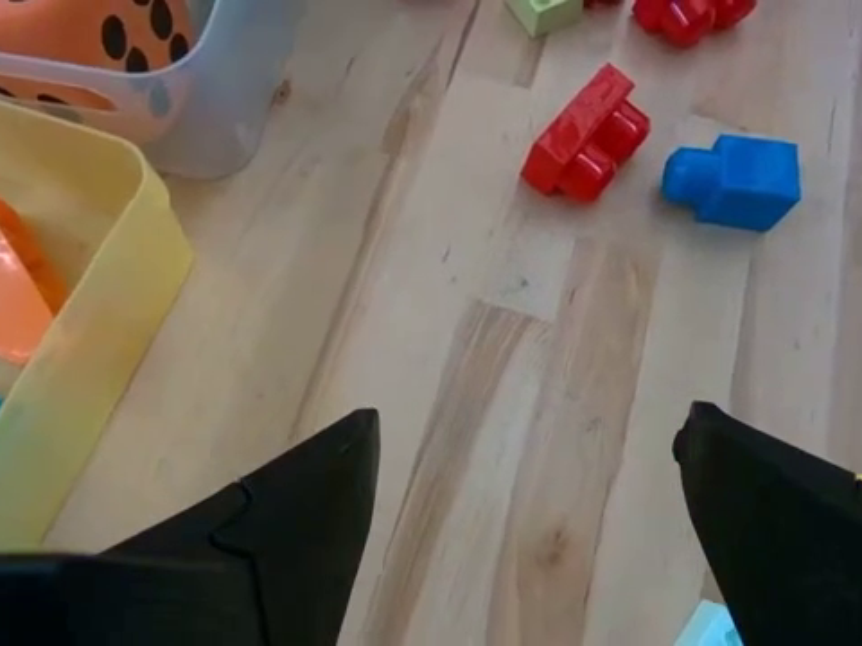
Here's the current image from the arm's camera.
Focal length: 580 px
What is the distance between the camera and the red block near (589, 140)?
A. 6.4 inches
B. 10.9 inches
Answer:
B. 10.9 inches
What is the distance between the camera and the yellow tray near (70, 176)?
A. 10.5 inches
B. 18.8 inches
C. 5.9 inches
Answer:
A. 10.5 inches
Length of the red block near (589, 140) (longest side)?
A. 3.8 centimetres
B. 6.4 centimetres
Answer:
B. 6.4 centimetres
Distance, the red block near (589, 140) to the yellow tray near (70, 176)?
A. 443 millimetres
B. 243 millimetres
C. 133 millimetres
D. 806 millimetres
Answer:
B. 243 millimetres
